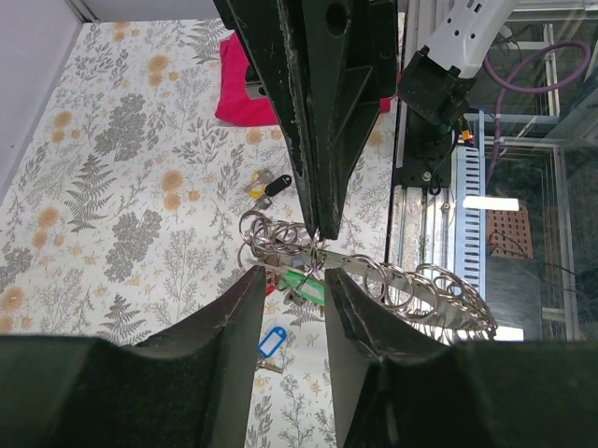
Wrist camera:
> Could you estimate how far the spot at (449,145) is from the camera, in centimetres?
Roughly 55.0 centimetres from the viewpoint.
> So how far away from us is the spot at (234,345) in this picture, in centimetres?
Somewhere near 7.3 centimetres.
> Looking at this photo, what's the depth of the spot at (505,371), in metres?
It's 0.032 metres away.
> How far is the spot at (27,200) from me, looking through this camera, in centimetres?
About 66.2 centimetres.
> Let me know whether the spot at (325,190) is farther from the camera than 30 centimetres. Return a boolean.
False
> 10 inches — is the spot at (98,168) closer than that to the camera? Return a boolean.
False
